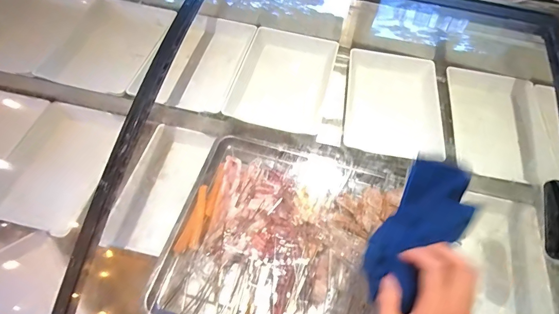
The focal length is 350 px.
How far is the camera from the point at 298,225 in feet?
2.145

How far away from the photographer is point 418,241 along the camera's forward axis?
382 mm

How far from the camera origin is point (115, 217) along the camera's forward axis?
0.705 meters

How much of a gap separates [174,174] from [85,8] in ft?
1.453

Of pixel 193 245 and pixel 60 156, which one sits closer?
pixel 193 245

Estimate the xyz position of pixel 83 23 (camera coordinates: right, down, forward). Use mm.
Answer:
(-451, -308, 821)

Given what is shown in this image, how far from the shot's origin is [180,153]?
2.712 feet

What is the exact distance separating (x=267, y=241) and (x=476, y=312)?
0.430 m

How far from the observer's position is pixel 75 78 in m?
0.823

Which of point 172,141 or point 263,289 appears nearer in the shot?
point 263,289

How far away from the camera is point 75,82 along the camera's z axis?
2.713 ft

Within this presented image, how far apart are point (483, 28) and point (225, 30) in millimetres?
595

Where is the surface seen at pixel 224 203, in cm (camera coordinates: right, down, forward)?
(-10.4, 8.7, 67.2)

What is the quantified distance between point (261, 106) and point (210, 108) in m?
0.111

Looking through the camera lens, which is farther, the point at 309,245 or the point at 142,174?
the point at 142,174

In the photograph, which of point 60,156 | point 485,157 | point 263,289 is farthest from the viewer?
point 60,156

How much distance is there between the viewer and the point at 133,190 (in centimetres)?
74.0

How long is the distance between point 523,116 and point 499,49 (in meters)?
0.180

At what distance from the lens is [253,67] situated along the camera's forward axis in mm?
820

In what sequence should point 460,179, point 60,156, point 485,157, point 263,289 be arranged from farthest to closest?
1. point 60,156
2. point 485,157
3. point 263,289
4. point 460,179

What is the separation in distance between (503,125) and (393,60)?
27.9 cm

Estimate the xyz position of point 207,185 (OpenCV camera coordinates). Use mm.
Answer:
(-143, 57, 706)

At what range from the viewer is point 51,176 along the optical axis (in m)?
0.787
